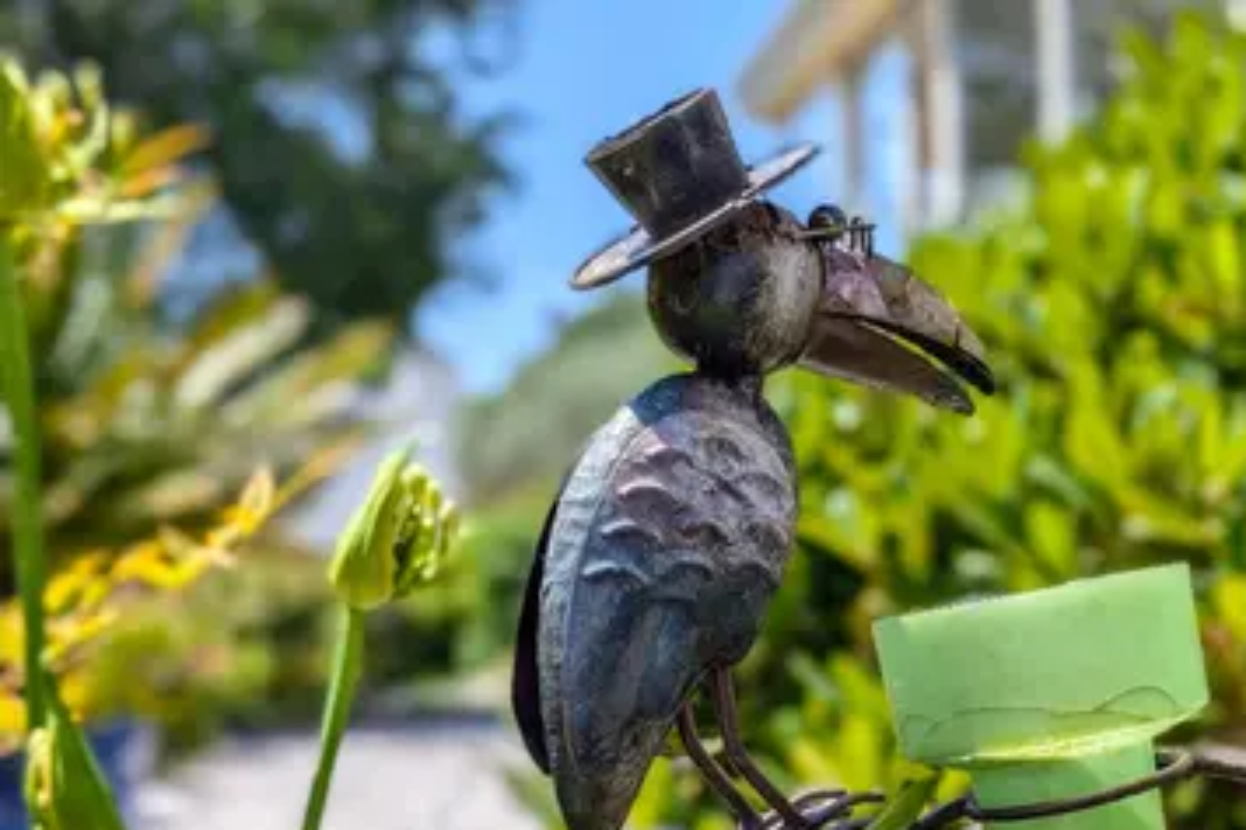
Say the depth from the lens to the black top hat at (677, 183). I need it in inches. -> 23.6 in
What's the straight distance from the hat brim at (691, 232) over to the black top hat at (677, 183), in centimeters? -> 1.9 cm
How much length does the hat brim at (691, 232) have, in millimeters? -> 55 mm
